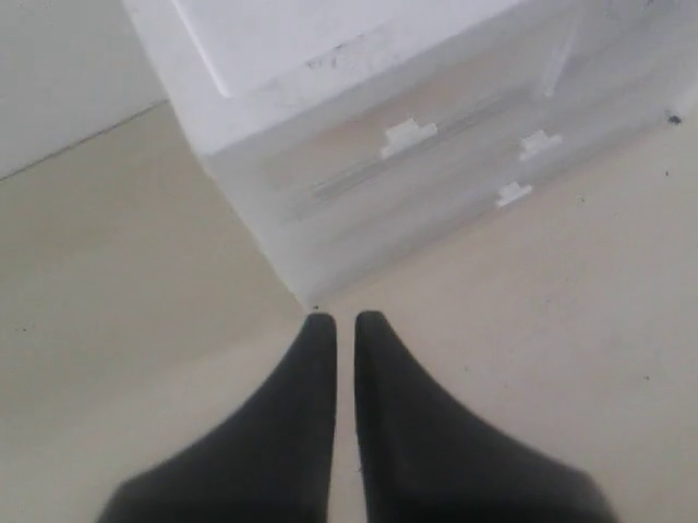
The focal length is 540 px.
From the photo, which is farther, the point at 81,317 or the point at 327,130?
the point at 81,317

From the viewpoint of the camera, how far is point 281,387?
8.7cm

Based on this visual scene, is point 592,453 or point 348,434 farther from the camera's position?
point 592,453

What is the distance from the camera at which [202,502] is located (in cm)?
5.1

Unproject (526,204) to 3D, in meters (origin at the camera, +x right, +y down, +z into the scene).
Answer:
(0.147, -0.027, 0.443)

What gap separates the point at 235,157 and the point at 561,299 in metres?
0.293

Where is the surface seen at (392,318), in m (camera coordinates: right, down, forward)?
(0.035, 0.063, 0.412)

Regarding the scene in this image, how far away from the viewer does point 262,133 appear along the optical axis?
8.19 inches

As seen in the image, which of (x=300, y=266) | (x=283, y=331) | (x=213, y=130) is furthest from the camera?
(x=283, y=331)

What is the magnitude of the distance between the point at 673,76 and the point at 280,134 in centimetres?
31.9

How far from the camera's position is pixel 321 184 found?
28.2cm

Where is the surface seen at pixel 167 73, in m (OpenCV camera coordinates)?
(-0.073, -0.067, 0.220)

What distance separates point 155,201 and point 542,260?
0.330 metres

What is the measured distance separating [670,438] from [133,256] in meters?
0.422

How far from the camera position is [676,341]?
15.14 inches

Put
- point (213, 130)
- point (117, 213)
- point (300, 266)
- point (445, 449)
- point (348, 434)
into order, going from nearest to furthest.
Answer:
1. point (445, 449)
2. point (348, 434)
3. point (213, 130)
4. point (300, 266)
5. point (117, 213)

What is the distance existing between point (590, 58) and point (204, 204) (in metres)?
0.318

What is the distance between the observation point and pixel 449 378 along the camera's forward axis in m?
0.390

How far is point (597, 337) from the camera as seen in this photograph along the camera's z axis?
1.285 ft

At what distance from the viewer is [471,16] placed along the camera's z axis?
0.217 m

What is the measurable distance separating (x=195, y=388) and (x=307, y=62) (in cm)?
27.9

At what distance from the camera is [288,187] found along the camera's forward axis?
26.2cm

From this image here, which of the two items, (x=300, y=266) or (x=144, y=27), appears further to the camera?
(x=300, y=266)
